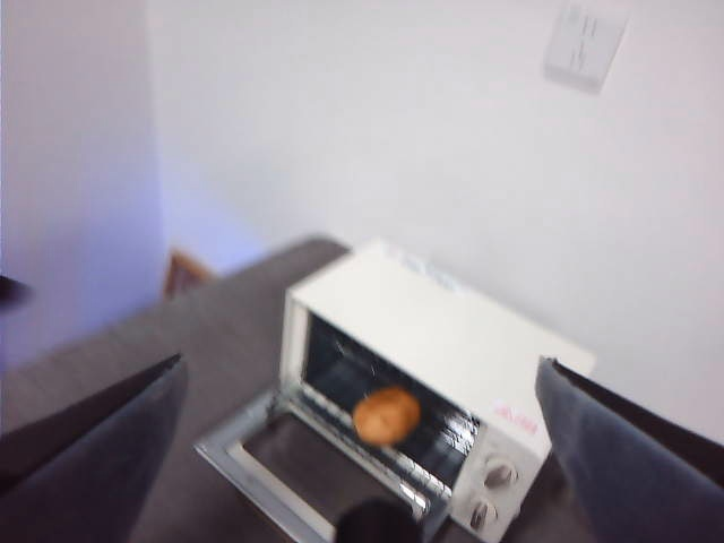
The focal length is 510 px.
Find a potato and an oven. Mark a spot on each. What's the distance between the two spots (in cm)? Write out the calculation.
Potato: pixel (387, 415), depth: about 60.6 cm
Oven: pixel (441, 328), depth: about 65.2 cm
Difference across the image: about 12.1 cm
Depth difference = 65.2 - 60.6 = 4.6 cm
Straight-line distance = sqrt(difference across the image^2 + depth difference^2) = sqrt(12.1^2 + 4.6^2) = 12.9 cm
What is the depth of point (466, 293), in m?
0.722
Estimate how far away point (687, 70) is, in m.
0.646
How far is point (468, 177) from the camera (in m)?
0.891
